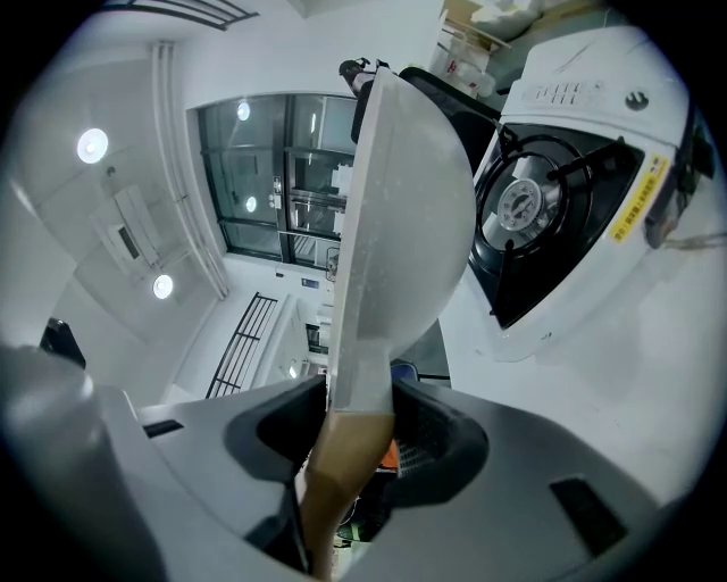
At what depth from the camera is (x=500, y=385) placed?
202 mm

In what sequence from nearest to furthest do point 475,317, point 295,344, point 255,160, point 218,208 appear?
point 475,317
point 255,160
point 218,208
point 295,344

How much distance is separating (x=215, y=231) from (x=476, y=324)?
502.4 centimetres

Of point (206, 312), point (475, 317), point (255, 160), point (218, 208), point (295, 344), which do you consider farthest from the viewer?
point (295, 344)

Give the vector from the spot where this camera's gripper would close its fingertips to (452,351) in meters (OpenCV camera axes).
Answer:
(0.218, 0.074, 0.244)

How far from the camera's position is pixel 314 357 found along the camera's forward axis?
7.041 meters

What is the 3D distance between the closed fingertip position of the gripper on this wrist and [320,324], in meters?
5.010

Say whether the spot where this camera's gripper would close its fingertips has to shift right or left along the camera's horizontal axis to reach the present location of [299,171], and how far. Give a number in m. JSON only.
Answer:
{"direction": "left", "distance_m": 1.037}

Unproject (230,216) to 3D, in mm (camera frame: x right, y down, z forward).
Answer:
(-3062, -1875, 3274)

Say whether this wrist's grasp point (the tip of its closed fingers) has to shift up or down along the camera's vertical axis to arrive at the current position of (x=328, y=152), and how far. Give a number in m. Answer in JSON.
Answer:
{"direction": "up", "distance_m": 2.334}

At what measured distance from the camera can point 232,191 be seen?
2809mm

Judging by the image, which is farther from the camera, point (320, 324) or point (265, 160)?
point (320, 324)

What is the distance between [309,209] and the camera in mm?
3042

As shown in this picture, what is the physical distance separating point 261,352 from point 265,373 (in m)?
0.467

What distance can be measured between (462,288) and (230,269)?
5.347 metres

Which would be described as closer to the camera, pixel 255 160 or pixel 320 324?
pixel 255 160

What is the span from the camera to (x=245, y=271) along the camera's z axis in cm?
402.2

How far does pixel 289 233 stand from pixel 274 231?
45.7 centimetres

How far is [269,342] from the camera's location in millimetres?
3704

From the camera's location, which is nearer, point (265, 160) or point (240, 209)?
point (265, 160)

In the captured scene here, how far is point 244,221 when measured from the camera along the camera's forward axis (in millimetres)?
3339

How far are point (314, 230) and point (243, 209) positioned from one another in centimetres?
173.2

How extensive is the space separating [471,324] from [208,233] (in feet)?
16.307

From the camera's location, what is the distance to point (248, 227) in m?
3.473

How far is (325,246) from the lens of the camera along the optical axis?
365.3 centimetres

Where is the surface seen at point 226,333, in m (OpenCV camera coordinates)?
(-3.474, 0.990, 3.774)

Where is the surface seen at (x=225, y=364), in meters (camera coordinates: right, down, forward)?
(-3.184, 1.629, 3.303)
